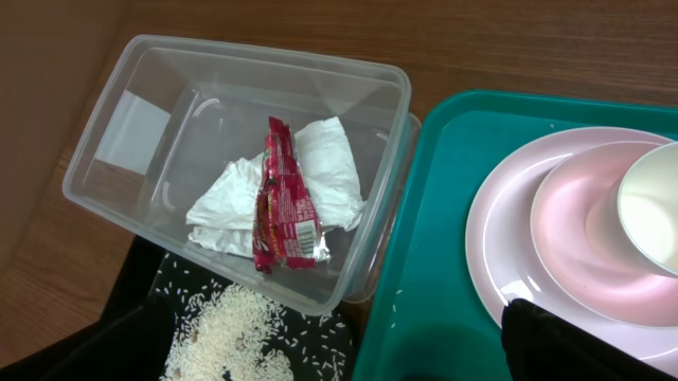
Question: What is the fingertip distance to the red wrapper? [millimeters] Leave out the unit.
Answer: 202

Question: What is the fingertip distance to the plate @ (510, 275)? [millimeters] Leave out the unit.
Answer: 229

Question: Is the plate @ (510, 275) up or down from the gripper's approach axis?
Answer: down

